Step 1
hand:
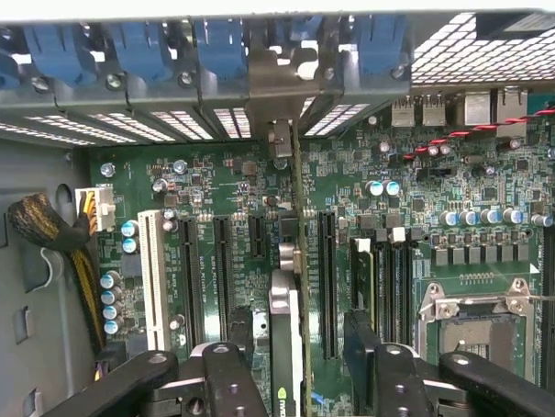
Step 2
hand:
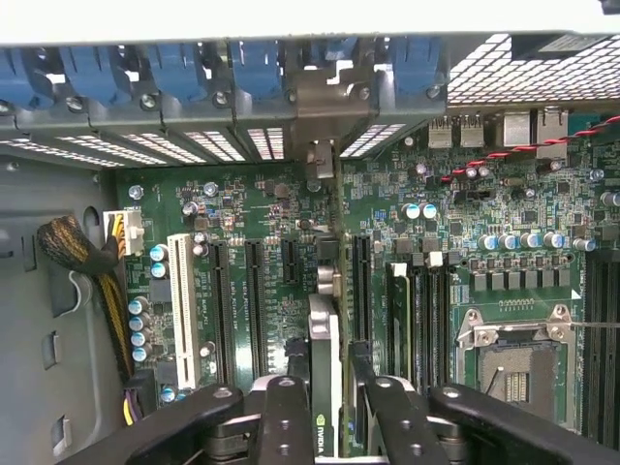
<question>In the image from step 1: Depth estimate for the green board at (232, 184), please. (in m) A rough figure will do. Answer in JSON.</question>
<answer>{"estimate_m": 0.21}</answer>
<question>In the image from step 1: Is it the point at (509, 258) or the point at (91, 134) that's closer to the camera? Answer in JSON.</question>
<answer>{"estimate": "point at (91, 134)"}</answer>
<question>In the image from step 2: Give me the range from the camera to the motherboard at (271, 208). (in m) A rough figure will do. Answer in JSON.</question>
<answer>{"estimate_m": 0.22}</answer>
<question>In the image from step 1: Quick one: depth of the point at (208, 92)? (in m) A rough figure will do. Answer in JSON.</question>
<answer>{"estimate_m": 0.10}</answer>
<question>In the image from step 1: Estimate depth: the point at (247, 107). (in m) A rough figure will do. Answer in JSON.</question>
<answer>{"estimate_m": 0.12}</answer>
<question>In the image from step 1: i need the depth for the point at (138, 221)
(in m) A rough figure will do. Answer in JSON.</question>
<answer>{"estimate_m": 0.20}</answer>
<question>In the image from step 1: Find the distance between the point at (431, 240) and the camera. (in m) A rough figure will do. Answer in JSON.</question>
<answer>{"estimate_m": 0.22}</answer>
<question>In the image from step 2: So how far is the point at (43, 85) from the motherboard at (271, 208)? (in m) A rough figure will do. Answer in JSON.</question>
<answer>{"estimate_m": 0.13}</answer>
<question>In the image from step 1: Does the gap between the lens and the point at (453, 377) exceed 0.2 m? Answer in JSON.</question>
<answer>{"estimate": false}</answer>
